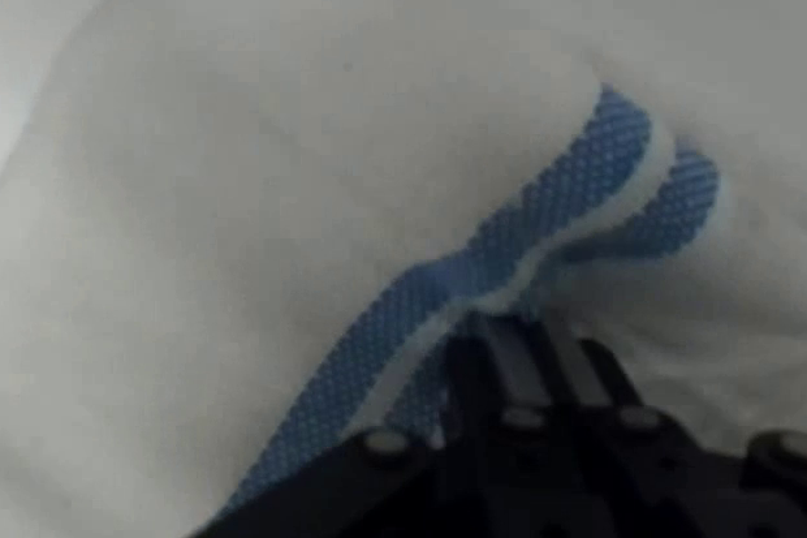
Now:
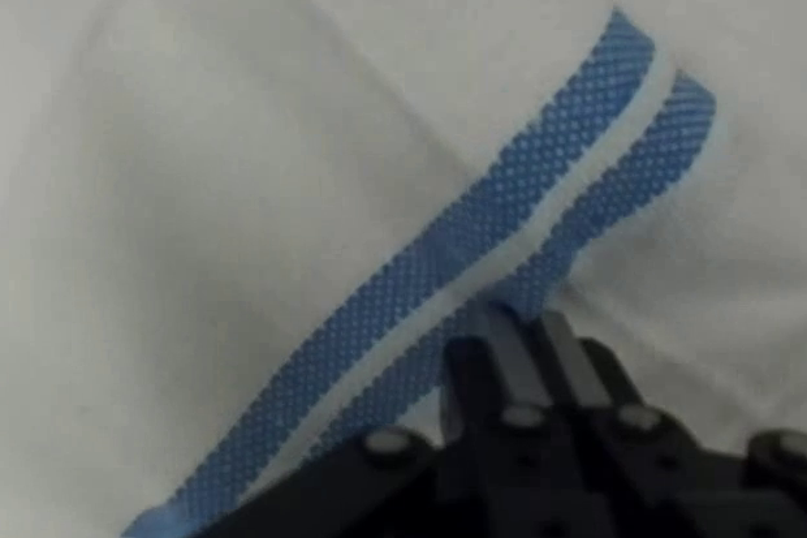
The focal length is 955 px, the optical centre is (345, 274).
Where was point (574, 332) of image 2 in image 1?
moved
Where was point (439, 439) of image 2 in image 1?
moved
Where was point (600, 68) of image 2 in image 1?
moved
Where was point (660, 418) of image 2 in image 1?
on the gripper
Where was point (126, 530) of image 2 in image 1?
out of view
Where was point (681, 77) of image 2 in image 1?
moved
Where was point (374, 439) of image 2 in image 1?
on the gripper
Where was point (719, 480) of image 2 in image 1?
on the gripper
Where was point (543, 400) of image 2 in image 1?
on the gripper
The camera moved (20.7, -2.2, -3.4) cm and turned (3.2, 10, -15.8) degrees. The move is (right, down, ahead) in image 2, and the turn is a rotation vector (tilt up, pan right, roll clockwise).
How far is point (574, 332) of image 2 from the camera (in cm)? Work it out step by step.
Match in image 1: it moved, so can't triangulate
Estimated depth ≈ 16.7 cm
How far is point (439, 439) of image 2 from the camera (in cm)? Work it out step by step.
Match in image 1: it moved, so can't triangulate
Estimated depth ≈ 17.2 cm
